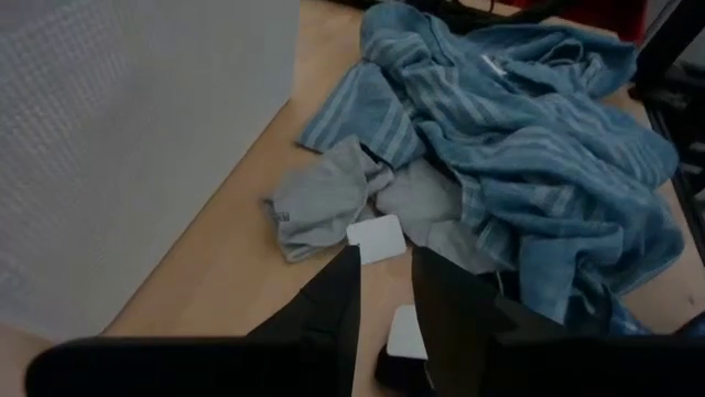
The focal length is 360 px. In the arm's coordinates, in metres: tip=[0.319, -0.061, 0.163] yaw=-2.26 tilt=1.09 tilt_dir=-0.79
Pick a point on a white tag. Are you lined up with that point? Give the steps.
White tag: at (376, 238)
Going straight down, the gripper lands: below the picture
Error right in the picture ≈ 0.033 m
Error up in the picture ≈ 0.122 m
Picture right, in the arm's axes = (cos(yaw), sin(yaw)) = (cos(-2.26), sin(-2.26)) = (-0.636, -0.772)
Picture up, in the arm's axes = (-sin(yaw), cos(yaw)) = (0.772, -0.636)
Move = error right × picture right + error up × picture up = 0.033 × (-0.636, -0.772) + 0.122 × (0.772, -0.636) = (0.073, -0.103) m
New position = tip + move = (0.319, -0.061) + (0.073, -0.103) = (0.392, -0.164) m
Distance to move = √(0.073² + (-0.103)²) = 0.126 m
Lined up (within 0.02 m)? 0.126 ≥ 0.02, so no
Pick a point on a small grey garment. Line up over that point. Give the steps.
Small grey garment: at (329, 199)
Going straight down, the gripper lands: below the picture
Error right in the picture ≈ -0.009 m
Error up in the picture ≈ 0.151 m
Picture right, in the arm's axes = (cos(yaw), sin(yaw)) = (cos(-2.26), sin(-2.26)) = (-0.636, -0.772)
Picture up, in the arm's axes = (-sin(yaw), cos(yaw)) = (0.772, -0.636)
Move = error right × picture right + error up × picture up = -0.009 × (-0.636, -0.772) + 0.151 × (0.772, -0.636) = (0.122, -0.089) m
New position = tip + move = (0.319, -0.061) + (0.122, -0.089) = (0.441, -0.150) m
Distance to move = √(0.122² + (-0.089)²) = 0.151 m
Lined up before the move (within 0.02 m)? 0.151 ≥ 0.02, so no
